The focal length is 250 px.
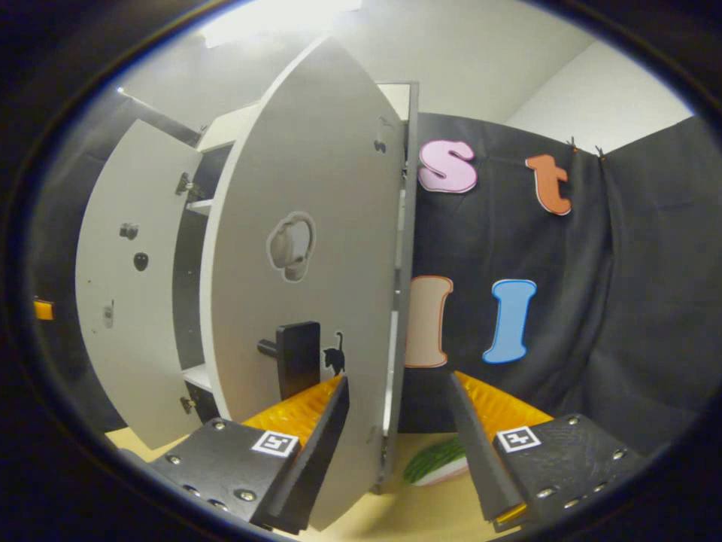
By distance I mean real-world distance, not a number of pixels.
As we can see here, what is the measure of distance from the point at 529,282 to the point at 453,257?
263 mm

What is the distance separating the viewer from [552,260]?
0.591 metres

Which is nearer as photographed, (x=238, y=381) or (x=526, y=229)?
(x=238, y=381)

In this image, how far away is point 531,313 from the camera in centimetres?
60.0

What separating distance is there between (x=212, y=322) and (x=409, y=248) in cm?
26.6

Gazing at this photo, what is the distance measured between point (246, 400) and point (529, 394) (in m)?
0.920

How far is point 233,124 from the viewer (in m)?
0.415

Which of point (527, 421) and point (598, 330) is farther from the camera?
point (598, 330)

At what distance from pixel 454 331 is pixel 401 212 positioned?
18.60 inches

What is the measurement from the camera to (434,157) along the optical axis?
66.7cm

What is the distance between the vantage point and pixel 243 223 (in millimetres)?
105

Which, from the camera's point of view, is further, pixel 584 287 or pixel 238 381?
pixel 584 287

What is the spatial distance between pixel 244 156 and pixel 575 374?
109.6cm

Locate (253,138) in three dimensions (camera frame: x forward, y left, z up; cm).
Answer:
(9.9, 5.9, 7.7)

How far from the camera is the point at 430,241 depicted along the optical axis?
650 mm

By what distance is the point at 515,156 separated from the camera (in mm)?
622

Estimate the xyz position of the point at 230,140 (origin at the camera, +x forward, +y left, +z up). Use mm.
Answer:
(410, 305, 328)

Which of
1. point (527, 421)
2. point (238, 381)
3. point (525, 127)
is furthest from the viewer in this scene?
point (525, 127)

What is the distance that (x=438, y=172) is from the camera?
0.659 metres

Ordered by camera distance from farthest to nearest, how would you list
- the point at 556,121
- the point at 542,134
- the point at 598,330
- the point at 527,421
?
the point at 542,134
the point at 556,121
the point at 598,330
the point at 527,421

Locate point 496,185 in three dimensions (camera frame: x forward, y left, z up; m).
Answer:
(0.629, -0.417, 0.313)

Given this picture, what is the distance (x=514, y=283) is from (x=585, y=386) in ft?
1.999

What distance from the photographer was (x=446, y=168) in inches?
25.86
